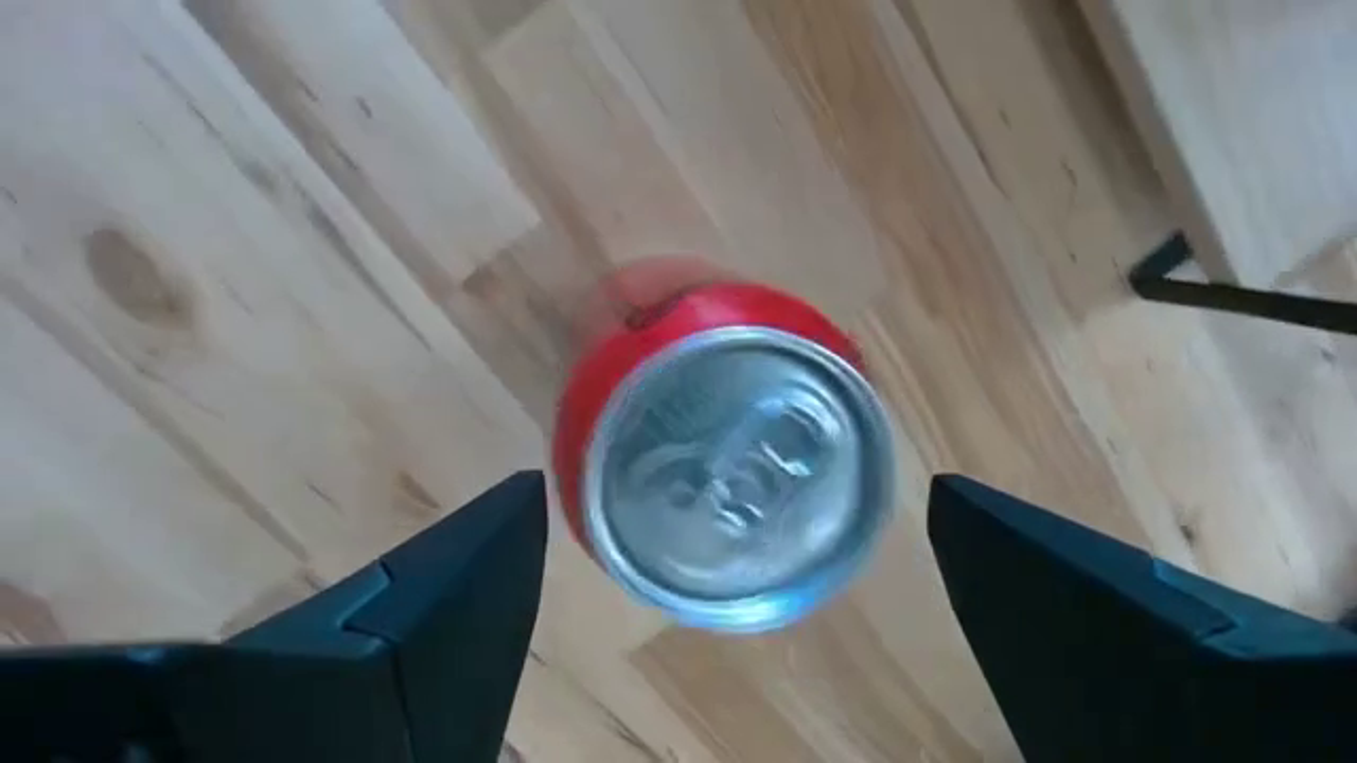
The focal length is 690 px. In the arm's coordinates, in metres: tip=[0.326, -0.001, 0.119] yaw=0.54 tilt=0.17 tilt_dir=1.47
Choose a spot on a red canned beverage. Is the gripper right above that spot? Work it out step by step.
Red canned beverage: at (724, 454)
Where the gripper would land: (732, 451)
Offset right in the picture ≈ -0.001 m
Offset up in the picture ≈ 0.000 m
Picture right, in the arm's axes = (cos(yaw), sin(yaw)) = (cos(0.54), sin(0.54)) = (0.858, 0.514)
Picture up, in the arm's axes = (-sin(yaw), cos(yaw)) = (-0.514, 0.858)
Move = offset right × picture right + offset up × picture up = -0.001 × (0.858, 0.514) + 0.000 × (-0.514, 0.858) = (-0.001, -0.001) m
New position = tip + move = (0.326, -0.001) + (-0.001, -0.001) = (0.325, -0.002) m
Length of the move = √((-0.001)² + (-0.001)²) = 0.001 m
Lined up (within 0.02 m)? 0.001 < 0.02, so yes
